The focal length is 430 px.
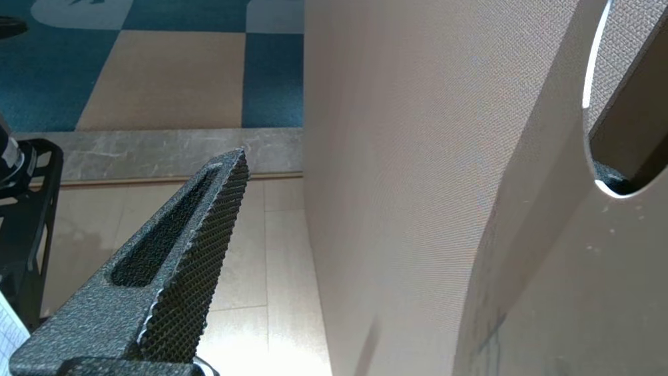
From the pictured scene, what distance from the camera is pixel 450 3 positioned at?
23.4cm

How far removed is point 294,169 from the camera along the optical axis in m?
1.42

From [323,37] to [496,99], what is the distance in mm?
550

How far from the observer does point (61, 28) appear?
6.495ft

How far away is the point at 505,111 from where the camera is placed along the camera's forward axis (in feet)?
0.62

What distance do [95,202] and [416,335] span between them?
4.008 feet

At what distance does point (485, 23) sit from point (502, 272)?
0.385 ft

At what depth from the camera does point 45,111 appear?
62.23 inches

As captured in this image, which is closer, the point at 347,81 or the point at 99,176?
the point at 347,81

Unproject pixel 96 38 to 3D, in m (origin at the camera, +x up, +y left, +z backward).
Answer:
(0.640, 1.013, -1.934)

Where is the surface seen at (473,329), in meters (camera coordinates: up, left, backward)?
(-0.080, -0.078, -0.236)

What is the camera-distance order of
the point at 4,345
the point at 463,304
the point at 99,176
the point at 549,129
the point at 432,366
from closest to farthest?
the point at 549,129 → the point at 463,304 → the point at 432,366 → the point at 4,345 → the point at 99,176

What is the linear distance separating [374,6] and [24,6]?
2333 mm

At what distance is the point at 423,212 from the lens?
0.30 m

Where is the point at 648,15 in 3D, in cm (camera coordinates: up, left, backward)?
(4.8, -8.8, -11.2)

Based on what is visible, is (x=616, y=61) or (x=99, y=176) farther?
(x=99, y=176)

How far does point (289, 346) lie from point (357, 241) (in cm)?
58.3

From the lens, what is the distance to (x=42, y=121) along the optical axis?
1540 millimetres

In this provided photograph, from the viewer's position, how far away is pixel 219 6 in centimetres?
222.2

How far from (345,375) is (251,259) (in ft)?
1.67

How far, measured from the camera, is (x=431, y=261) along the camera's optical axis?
0.29 meters

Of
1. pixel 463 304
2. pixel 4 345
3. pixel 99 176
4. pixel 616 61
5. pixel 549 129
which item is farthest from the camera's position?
pixel 99 176

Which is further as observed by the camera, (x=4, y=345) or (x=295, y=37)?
(x=295, y=37)
